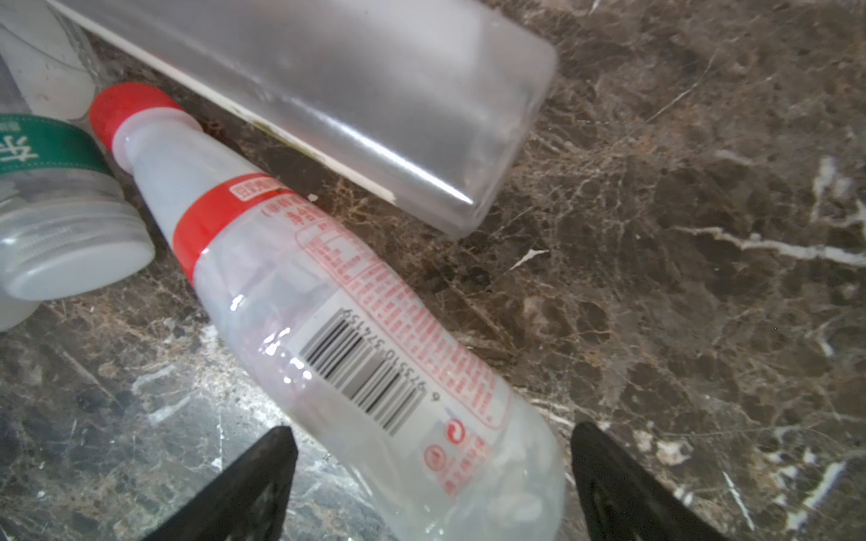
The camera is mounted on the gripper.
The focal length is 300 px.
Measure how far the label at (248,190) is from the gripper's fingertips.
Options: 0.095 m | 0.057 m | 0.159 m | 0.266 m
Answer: 0.095 m
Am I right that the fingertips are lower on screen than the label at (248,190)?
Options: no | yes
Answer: yes
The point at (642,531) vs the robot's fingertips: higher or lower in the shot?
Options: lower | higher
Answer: lower
